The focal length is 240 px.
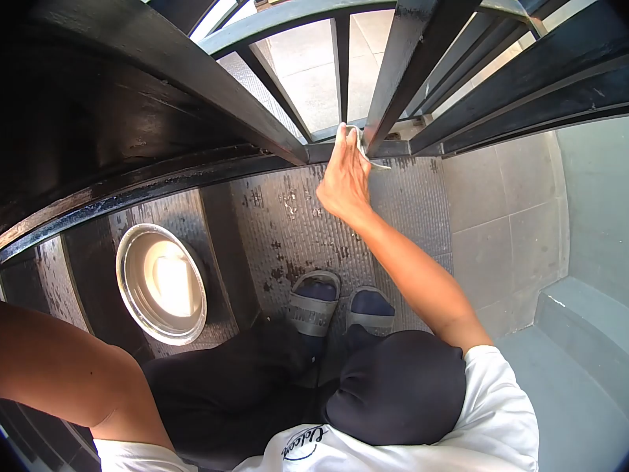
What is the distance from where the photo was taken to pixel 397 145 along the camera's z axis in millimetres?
486

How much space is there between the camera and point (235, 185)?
0.56 metres

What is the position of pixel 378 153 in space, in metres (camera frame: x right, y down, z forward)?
(0.132, -0.171, 0.469)

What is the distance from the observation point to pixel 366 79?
2.659 feet

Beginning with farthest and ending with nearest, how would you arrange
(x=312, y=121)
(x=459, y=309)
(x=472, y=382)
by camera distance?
(x=312, y=121), (x=459, y=309), (x=472, y=382)

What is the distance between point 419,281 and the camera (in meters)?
0.32

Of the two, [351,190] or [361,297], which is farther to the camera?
[361,297]

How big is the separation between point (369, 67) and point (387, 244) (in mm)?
841

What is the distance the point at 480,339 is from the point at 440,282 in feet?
0.34

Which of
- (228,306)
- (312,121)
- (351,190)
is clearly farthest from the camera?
(312,121)

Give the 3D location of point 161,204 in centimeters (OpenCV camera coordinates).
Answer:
(-31.2, -6.7, 41.8)

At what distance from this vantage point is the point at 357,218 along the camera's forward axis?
1.200 feet

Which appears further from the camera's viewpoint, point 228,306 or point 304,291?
point 304,291

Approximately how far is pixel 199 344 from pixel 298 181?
1.445 ft

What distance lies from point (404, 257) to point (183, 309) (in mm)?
390

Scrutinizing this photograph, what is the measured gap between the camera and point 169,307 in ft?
1.29

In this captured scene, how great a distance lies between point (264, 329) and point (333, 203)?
29.7 centimetres

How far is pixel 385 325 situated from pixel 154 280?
519 mm

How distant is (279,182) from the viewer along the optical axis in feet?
1.82

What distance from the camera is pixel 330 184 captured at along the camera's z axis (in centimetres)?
38.0

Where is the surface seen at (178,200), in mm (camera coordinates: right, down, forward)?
(-264, -69, 413)

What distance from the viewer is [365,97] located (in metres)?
0.82

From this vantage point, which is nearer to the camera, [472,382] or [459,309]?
[472,382]
